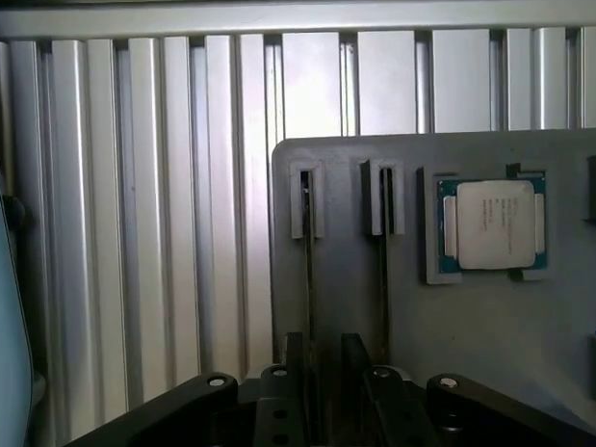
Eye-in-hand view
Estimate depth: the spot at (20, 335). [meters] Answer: The depth is 0.165 meters.
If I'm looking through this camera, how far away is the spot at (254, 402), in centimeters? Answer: The depth is 9.7 centimeters.
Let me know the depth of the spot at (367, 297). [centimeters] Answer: Somewhere near 19.3 centimeters.
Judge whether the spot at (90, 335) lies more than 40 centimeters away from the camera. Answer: No
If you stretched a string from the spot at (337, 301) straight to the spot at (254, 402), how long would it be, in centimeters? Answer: Approximately 10.1 centimeters.
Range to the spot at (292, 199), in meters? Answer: 0.179 meters or so.
